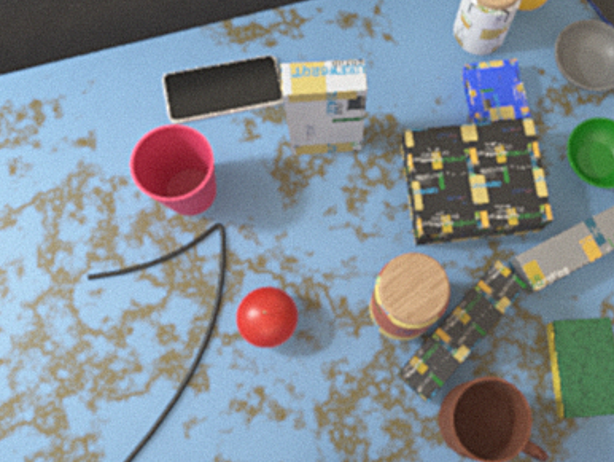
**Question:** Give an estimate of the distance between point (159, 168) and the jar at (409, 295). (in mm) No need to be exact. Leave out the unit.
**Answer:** 345

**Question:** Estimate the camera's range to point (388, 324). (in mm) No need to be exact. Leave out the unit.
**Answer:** 779

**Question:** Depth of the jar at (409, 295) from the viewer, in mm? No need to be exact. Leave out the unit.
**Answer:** 738

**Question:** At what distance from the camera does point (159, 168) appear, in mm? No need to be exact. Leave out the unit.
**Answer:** 892

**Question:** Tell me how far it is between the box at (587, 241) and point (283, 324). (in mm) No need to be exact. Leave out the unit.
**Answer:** 375

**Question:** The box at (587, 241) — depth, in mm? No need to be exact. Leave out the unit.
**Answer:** 853

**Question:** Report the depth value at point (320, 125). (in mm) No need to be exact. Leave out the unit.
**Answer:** 842

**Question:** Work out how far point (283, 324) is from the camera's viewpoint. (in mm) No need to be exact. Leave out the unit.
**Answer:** 829

